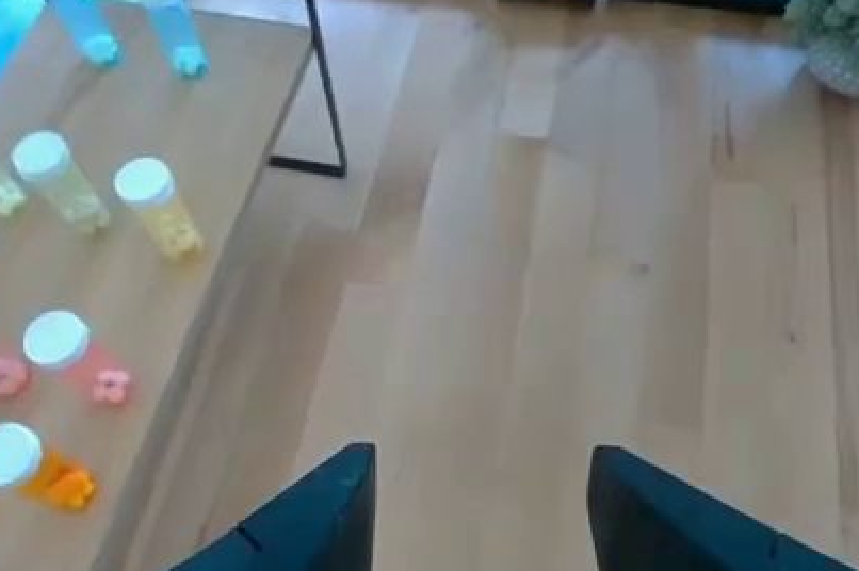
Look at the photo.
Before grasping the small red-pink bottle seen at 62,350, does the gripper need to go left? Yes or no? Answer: yes
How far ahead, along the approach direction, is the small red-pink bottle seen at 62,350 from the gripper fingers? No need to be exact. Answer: 192 mm
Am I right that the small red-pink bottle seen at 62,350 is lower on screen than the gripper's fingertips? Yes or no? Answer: no
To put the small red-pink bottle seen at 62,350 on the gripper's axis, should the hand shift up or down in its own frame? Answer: down
